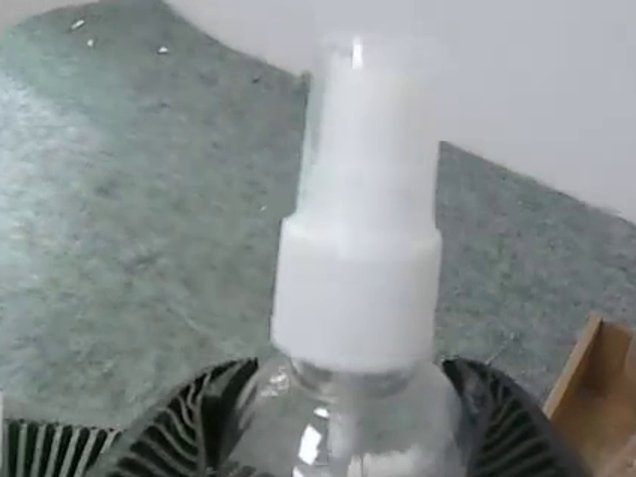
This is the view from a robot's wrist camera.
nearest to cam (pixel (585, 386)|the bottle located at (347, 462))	the bottle located at (347, 462)
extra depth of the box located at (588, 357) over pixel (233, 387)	0.233m
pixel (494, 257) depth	0.451m
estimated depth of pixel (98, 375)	0.367m
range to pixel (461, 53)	0.505m
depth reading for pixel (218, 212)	0.472m
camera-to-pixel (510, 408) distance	0.107m
